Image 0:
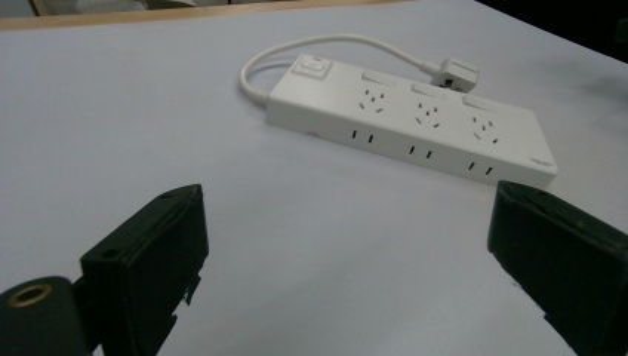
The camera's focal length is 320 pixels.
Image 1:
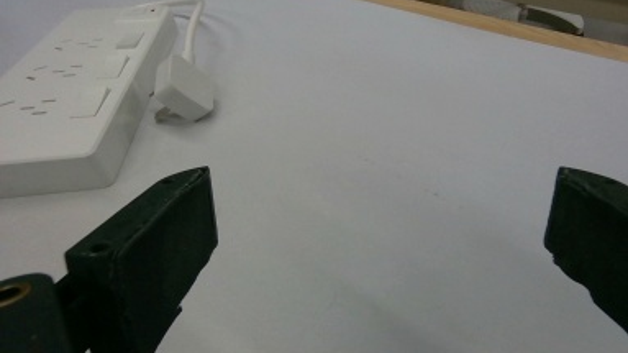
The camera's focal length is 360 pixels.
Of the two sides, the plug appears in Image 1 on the left.
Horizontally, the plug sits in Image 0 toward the right.
